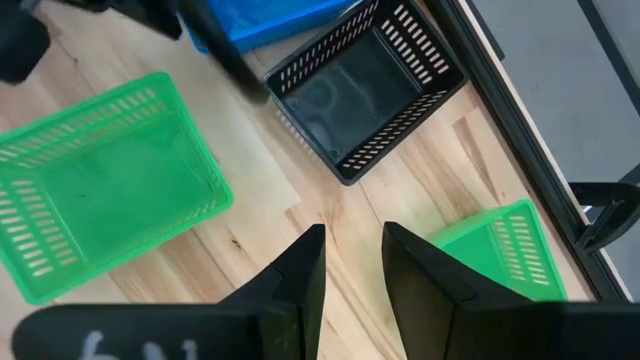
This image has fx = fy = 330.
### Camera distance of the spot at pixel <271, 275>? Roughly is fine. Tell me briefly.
Somewhere near 68 millimeters.

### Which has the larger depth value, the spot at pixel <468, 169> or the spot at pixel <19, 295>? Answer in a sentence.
The spot at pixel <468, 169> lies farther out.

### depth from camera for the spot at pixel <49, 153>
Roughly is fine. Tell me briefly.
Approximately 257 millimeters.

